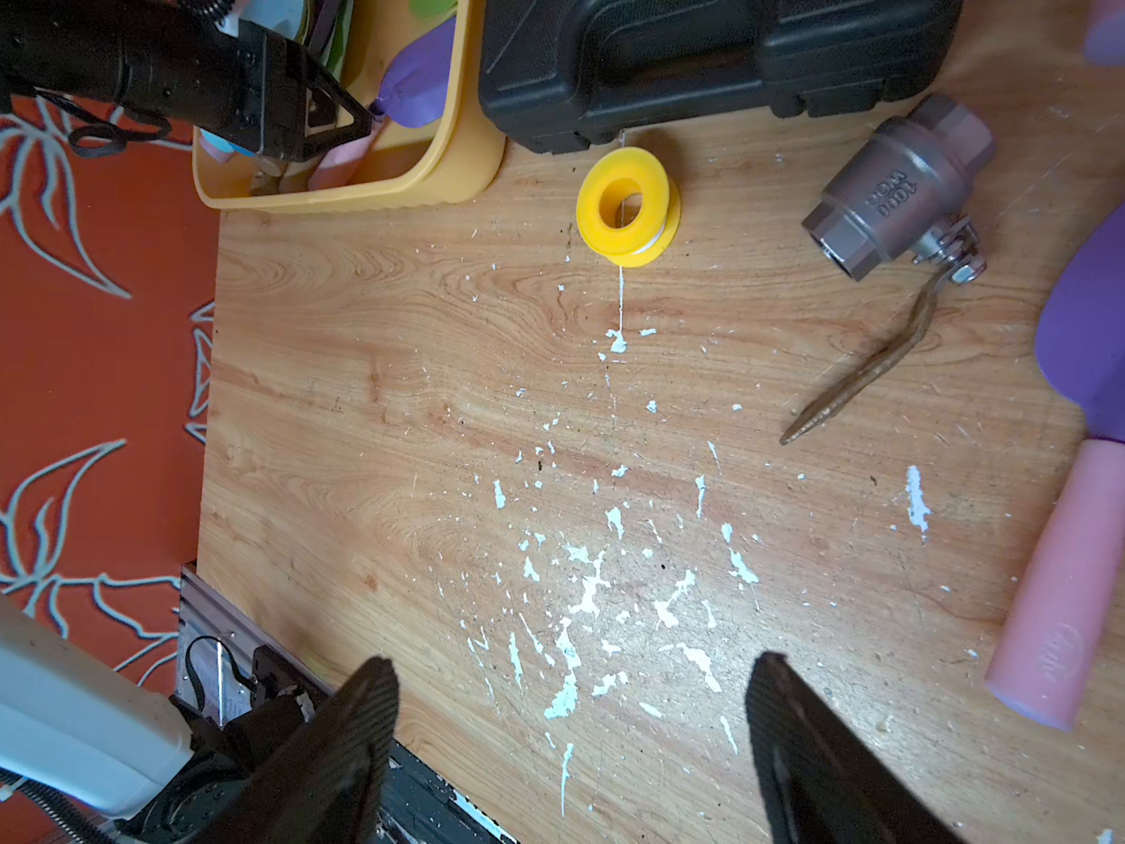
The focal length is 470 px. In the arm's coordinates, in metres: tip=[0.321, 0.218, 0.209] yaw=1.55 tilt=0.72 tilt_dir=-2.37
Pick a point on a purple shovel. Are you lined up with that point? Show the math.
Purple shovel: at (1111, 338)
Going straight down, the gripper lands at: (763, 518)
Offset right in the image ≈ 0.132 m
Offset up in the image ≈ 0.081 m
Image right, in the arm's axes = (cos(yaw), sin(yaw)) = (cos(1.55), sin(1.55)) = (0.021, 1.000)
Image up, in the arm's axes = (-sin(yaw), cos(yaw)) = (-1.000, 0.021)
Move = offset right × image right + offset up × image up = 0.132 × (0.021, 1.000) + 0.081 × (-1.000, 0.021) = (-0.078, 0.134) m
New position = tip + move = (0.321, 0.218) + (-0.078, 0.134) = (0.243, 0.352) m
Distance to move = √((-0.078)² + 0.134²) = 0.155 m
Lined up (within 0.02 m)? 0.155 ≥ 0.02, so no
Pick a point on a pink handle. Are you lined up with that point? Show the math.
Pink handle: at (1050, 637)
Going straight down, the gripper lands at: (763, 518)
Offset right in the image ≈ 0.107 m
Offset up in the image ≈ -0.026 m
Image right, in the arm's axes = (cos(yaw), sin(yaw)) = (cos(1.55), sin(1.55)) = (0.021, 1.000)
Image up, in the arm's axes = (-sin(yaw), cos(yaw)) = (-1.000, 0.021)
Move = offset right × image right + offset up × image up = 0.107 × (0.021, 1.000) + (-0.026) × (-1.000, 0.021) = (0.028, 0.106) m
New position = tip + move = (0.321, 0.218) + (0.028, 0.106) = (0.349, 0.324) m
Distance to move = √(0.028² + 0.106²) = 0.110 m
Lined up (within 0.02 m)? 0.110 ≥ 0.02, so no
